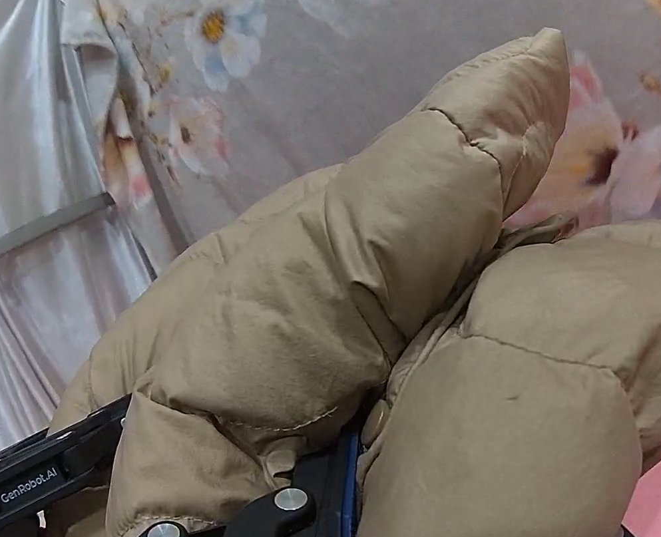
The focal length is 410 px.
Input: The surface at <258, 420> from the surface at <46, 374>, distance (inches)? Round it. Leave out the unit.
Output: 27
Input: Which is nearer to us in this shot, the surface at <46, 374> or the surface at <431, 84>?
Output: surface at <431, 84>
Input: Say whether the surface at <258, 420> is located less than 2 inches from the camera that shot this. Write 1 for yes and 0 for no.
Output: 0
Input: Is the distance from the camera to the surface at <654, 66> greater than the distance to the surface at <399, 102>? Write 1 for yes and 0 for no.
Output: 0
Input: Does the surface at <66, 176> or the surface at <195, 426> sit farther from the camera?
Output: surface at <66, 176>
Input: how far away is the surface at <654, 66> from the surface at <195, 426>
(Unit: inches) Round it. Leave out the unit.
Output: 19
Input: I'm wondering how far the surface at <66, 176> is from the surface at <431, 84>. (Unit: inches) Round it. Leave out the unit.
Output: 26
